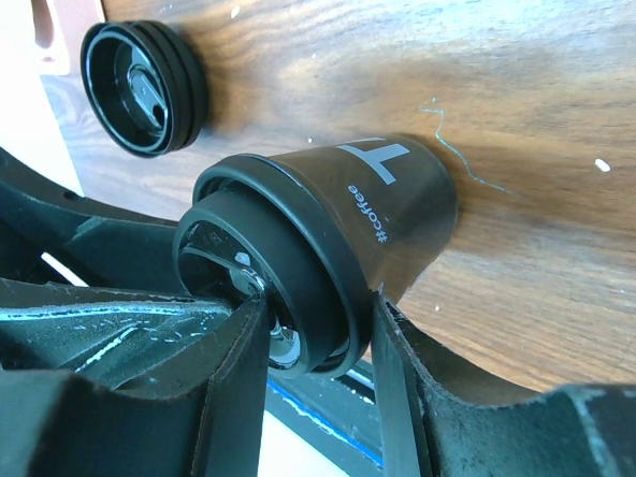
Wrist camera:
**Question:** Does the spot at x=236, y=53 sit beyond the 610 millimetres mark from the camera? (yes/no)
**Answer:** no

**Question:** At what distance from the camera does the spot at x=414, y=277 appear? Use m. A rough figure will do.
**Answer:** 0.17 metres

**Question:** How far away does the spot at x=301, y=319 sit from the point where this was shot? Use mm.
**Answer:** 124 millimetres

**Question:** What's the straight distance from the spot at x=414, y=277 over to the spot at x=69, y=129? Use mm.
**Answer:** 557 millimetres

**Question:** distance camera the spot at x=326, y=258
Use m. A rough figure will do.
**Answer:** 0.12 metres

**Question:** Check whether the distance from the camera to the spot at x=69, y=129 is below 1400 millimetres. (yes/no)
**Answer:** yes

